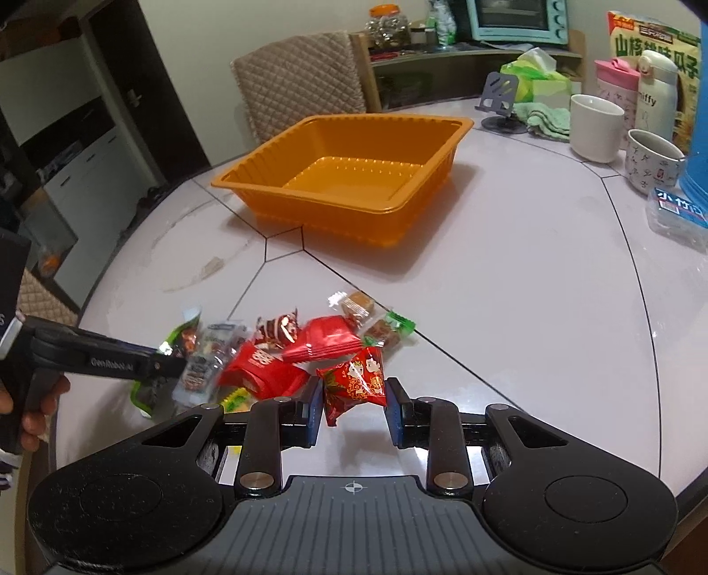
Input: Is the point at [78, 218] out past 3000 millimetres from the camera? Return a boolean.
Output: False
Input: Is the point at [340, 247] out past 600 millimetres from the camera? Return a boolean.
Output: False
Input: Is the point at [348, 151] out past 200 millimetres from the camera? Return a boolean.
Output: True
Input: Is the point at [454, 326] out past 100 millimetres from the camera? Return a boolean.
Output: True
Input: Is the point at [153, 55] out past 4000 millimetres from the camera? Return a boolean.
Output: False
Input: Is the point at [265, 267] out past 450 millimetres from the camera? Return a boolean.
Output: False
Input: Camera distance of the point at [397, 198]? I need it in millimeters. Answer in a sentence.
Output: The camera is separated from the point at [397, 198] by 252 millimetres.
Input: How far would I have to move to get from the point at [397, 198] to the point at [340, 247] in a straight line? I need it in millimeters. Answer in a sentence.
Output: The distance of the point at [397, 198] from the point at [340, 247] is about 100 millimetres.
